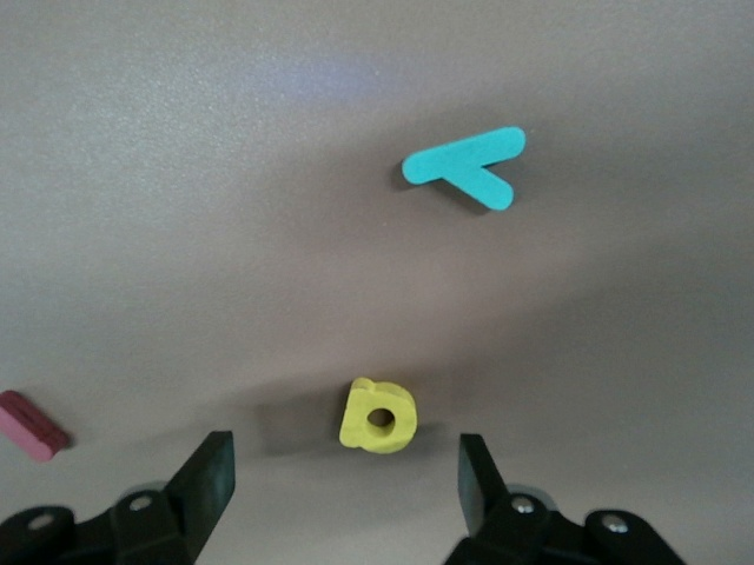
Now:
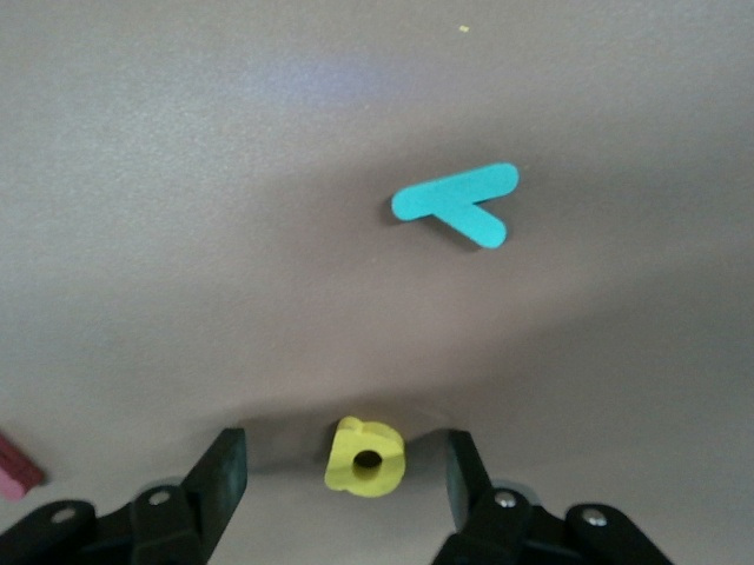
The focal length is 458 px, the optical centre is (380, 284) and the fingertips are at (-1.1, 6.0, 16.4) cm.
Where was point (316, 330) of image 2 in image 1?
[329, 293]
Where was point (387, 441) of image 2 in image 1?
[399, 400]
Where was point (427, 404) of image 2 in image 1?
[438, 368]
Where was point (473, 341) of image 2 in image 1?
[482, 304]
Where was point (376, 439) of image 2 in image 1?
[388, 398]
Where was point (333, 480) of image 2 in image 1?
[348, 438]
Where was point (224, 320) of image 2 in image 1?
[239, 286]
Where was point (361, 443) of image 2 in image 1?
[374, 402]
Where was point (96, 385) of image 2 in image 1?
[116, 351]
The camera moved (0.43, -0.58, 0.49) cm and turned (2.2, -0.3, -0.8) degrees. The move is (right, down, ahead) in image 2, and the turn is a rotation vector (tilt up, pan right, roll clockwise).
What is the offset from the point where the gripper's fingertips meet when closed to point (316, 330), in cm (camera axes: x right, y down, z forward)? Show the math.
In image 1: (329, 293)
Lens distortion: small
Without the rotation = (329, 293) rotated by (-2.2, 0.3, 0.8) degrees = (331, 310)
Parallax in y = 310 - 330 = -20 px
Pixels from centre = 310 - 284 = 26 px
Depth = (focal length * move down - pixels from centre * move ahead) / parallax = (458 * (-0.58) - 26 * 0.49) / (-20) = (-265.64 - 12.74) / (-20) = -278.38 / (-20) = 13.9 cm
Right of the camera = (x - centre x) * depth / focal length = (316 - 380) * 13.9 / 458 = -1.9 cm
Down from the camera = (y - centre y) * depth / focal length = (330 - 284) * 13.9 / 458 = 1.4 cm
From the fingertips = (right, down, depth) - fingertips = (-1.9, 1.4, 13.9) - (-1.1, 6.0, 16.4) = (-0.8, -4.6, -2.5) cm
If I closed now, would that point be between the fingertips? no
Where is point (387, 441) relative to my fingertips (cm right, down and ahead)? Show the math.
In image 1: (399, 400)
Lens distortion: small
Without the rotation = (399, 400) rotated by (-2.2, 0.3, 0.8) degrees = (400, 419)
Parallax in y = 419 - 441 = -22 px
Pixels from centre = 419 - 284 = 135 px
Depth = (focal length * move down - pixels from centre * move ahead) / parallax = (458 * (-0.58) - 135 * 0.49) / (-22) = (-265.64 - 66.15) / (-22) = -331.79 / (-22) = 15.1 cm
Right of the camera = (x - centre x) * depth / focal length = (387 - 380) * 15.1 / 458 = 0.2 cm
Down from the camera = (y - centre y) * depth / focal length = (441 - 284) * 15.1 / 458 = 5.2 cm
From the fingertips = (right, down, depth) - fingertips = (0.2, 5.2, 15.1) - (-1.1, 6.0, 16.4) = (1.3, -0.8, -1.3) cm
If I closed now, would that point be between the fingertips? yes
